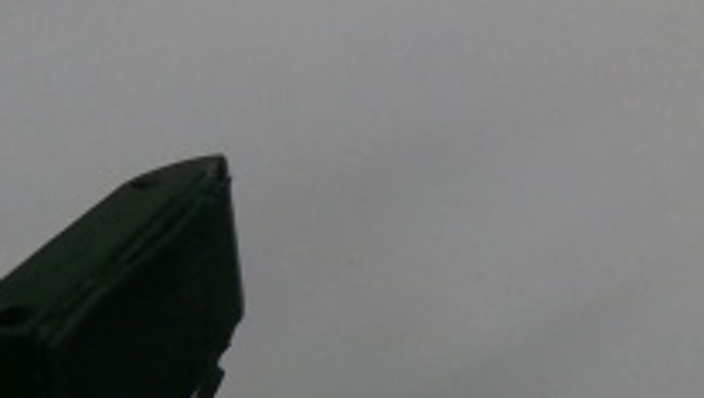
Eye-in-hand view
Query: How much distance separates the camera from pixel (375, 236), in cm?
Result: Around 18.9 cm
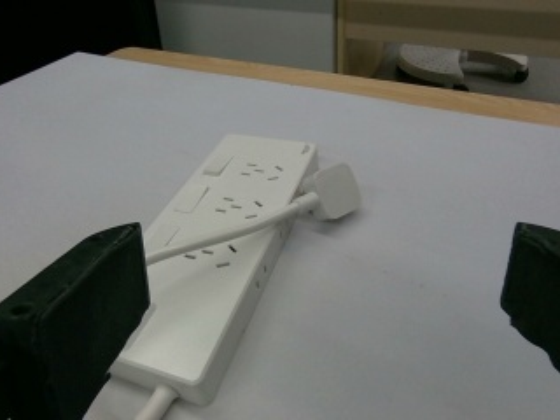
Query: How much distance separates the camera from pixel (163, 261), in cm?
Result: Around 23.5 cm
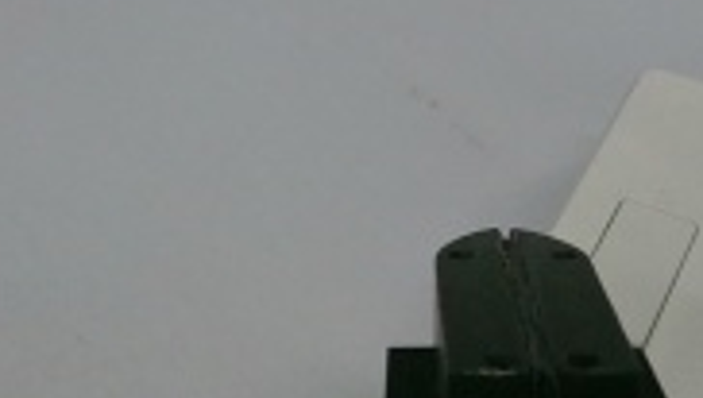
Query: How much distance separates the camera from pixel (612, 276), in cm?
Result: Around 13.2 cm
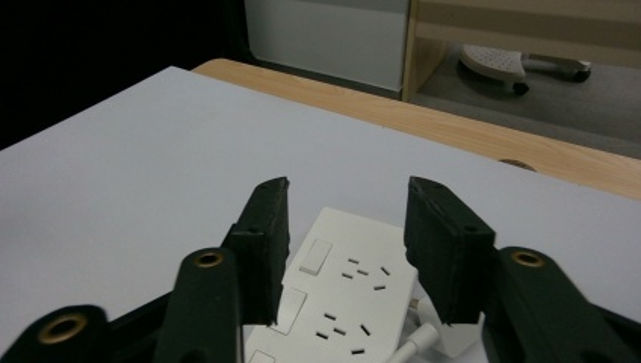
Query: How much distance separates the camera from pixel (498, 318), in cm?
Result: Around 6.5 cm
